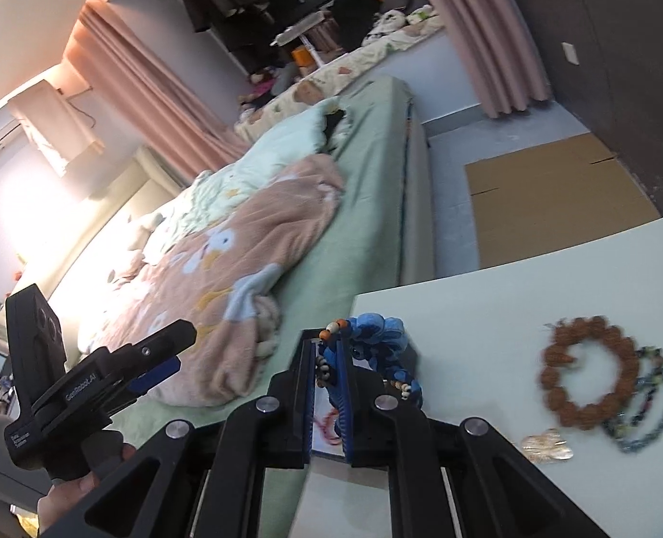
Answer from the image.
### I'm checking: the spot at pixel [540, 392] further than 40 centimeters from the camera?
No

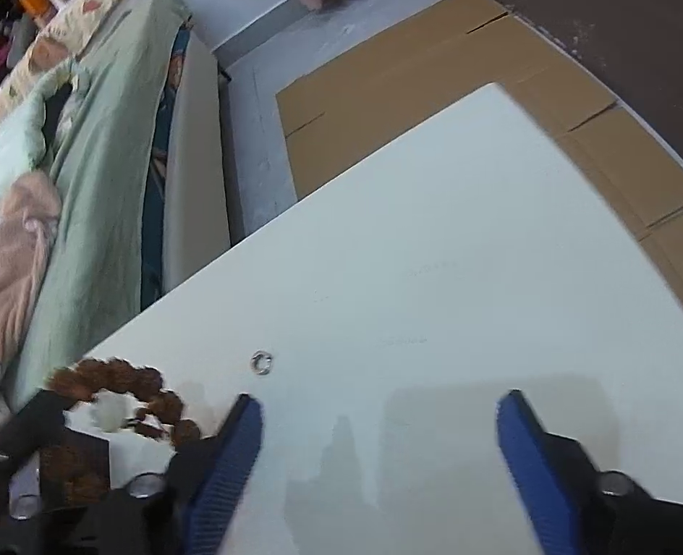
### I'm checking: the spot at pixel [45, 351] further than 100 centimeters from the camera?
No

